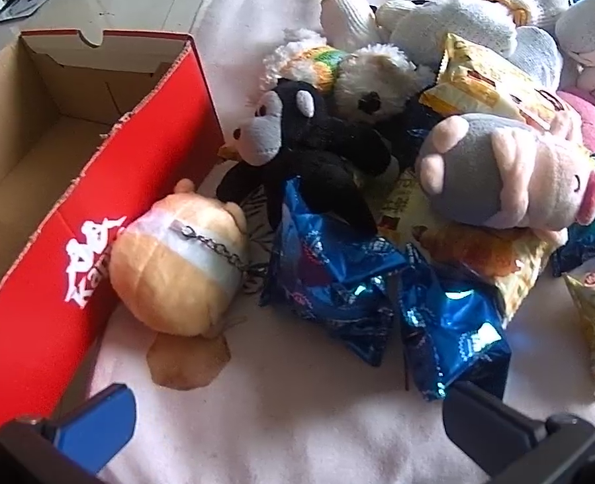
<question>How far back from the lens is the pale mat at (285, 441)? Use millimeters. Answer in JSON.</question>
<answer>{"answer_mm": 274}</answer>
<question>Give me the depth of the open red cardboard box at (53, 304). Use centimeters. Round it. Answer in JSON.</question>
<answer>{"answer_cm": 27}</answer>
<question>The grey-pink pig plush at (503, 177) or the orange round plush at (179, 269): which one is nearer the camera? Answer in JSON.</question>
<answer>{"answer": "grey-pink pig plush"}</answer>
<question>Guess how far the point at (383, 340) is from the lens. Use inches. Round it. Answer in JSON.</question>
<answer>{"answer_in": 11}</answer>
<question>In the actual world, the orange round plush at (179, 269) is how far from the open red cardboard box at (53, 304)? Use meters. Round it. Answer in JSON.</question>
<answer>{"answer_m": 0.08}</answer>
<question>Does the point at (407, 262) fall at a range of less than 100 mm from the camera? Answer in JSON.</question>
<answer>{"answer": false}</answer>
